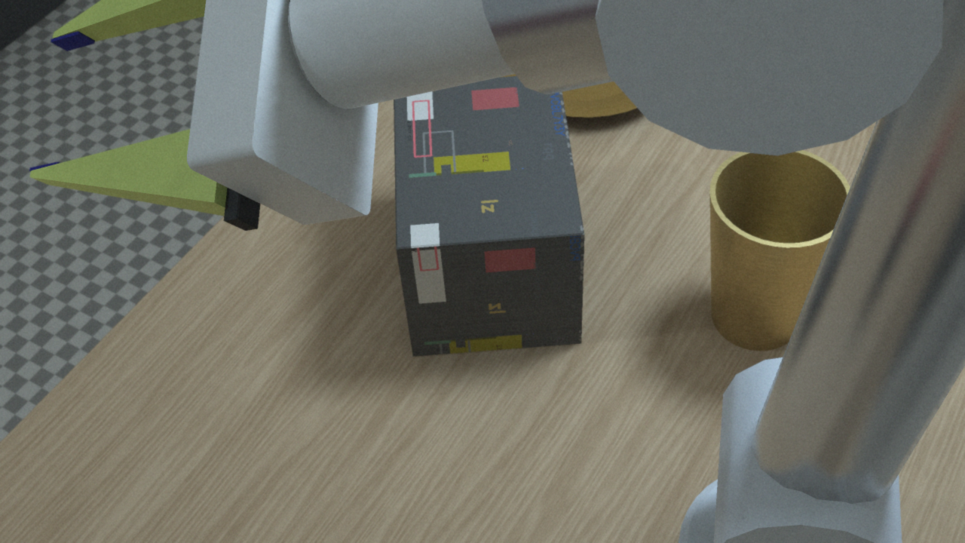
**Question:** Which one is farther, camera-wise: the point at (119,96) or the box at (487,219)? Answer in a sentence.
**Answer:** It's the point at (119,96).

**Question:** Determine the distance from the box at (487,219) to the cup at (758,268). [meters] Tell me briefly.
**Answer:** approx 0.149 meters

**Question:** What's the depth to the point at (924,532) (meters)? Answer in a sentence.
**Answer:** I'd estimate 0.619 meters.

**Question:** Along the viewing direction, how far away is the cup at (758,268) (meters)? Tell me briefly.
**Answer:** 0.632 meters.

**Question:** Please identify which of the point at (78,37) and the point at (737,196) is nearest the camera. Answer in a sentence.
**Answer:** The point at (78,37) is closer.

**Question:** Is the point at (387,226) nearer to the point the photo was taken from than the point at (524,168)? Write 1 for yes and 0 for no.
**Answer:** 0

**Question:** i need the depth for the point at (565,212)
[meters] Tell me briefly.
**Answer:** 0.643 meters.

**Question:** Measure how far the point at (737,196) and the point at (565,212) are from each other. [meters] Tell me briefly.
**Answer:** Approximately 0.107 meters.

